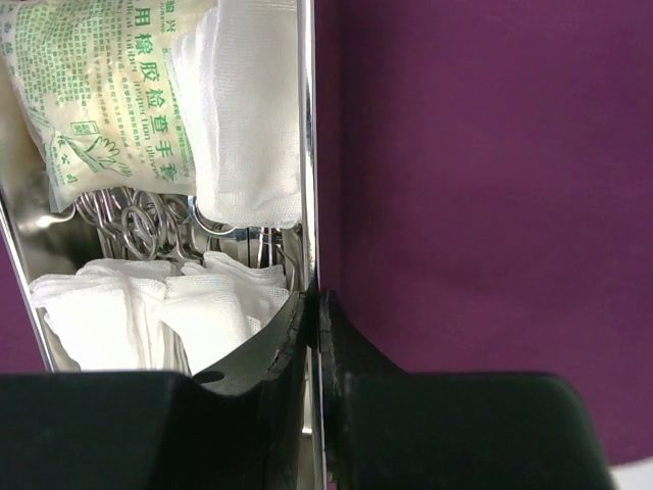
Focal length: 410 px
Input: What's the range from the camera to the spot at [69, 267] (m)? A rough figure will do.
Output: about 0.20 m
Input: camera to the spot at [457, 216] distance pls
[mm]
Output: about 167 mm
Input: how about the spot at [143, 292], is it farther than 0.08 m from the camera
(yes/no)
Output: yes
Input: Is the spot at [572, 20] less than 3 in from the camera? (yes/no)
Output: no
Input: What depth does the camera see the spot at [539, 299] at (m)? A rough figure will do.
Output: about 0.17 m
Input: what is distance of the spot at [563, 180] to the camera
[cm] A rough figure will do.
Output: about 15 cm
